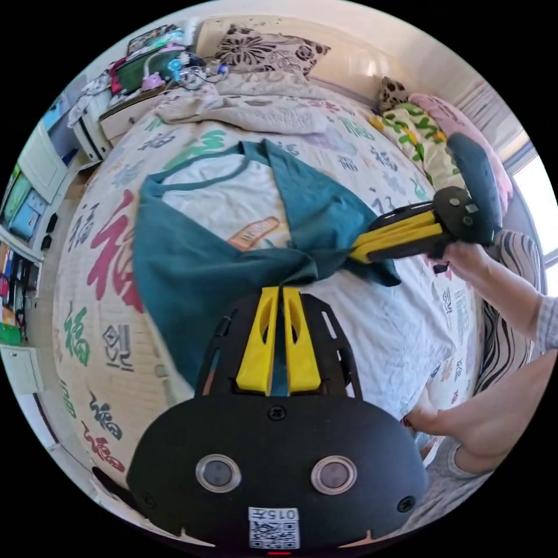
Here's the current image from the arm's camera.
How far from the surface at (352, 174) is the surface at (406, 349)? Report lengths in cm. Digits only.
36.3
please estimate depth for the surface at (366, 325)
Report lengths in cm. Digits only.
20.6
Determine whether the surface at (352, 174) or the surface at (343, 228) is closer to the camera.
surface at (343, 228)
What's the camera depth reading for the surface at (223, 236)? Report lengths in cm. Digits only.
19.8
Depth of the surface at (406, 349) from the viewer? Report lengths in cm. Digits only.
21.9
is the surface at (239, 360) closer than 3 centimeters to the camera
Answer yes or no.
No
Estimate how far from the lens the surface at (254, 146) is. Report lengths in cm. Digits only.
24.5
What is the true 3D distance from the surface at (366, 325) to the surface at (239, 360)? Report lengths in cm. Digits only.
19.7
